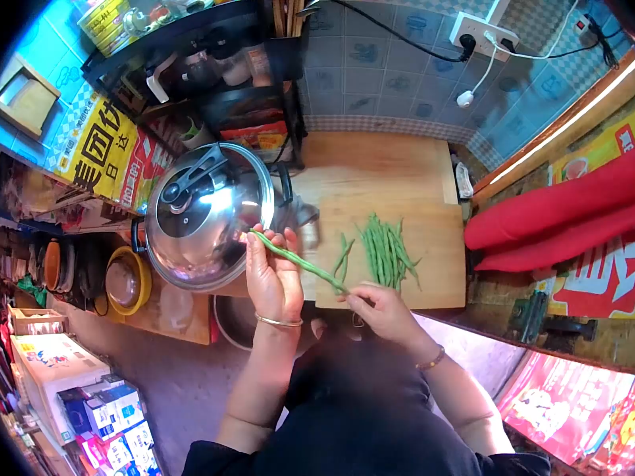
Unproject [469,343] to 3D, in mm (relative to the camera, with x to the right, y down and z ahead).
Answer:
(936, 653, 1200)

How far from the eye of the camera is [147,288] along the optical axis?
2.983 feet

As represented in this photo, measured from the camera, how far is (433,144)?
2.482ft

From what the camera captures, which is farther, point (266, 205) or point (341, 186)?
point (341, 186)

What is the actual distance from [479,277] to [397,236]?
33.1 cm

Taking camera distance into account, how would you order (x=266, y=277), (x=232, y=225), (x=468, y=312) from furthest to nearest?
(x=468, y=312) > (x=232, y=225) > (x=266, y=277)

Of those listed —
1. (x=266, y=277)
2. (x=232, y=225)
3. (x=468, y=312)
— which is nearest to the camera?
(x=266, y=277)

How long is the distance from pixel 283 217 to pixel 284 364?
1.503 ft

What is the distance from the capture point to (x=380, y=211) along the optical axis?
688mm

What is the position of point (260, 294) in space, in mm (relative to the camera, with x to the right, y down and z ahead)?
(-70, 68, 287)

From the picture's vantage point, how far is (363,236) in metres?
0.658

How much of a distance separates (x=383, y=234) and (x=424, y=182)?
10.09 inches

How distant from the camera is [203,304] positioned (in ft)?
2.939

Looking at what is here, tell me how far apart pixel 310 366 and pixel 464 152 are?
888 millimetres

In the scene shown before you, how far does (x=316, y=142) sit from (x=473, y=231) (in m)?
0.564

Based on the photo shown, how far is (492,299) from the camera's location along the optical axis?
0.528 meters

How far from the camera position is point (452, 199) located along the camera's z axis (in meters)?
0.699

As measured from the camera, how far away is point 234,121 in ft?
1.769

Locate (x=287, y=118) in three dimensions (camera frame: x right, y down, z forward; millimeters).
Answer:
(-71, -271, 505)

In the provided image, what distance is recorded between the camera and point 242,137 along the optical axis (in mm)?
603

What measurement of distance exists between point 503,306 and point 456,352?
103.3 cm
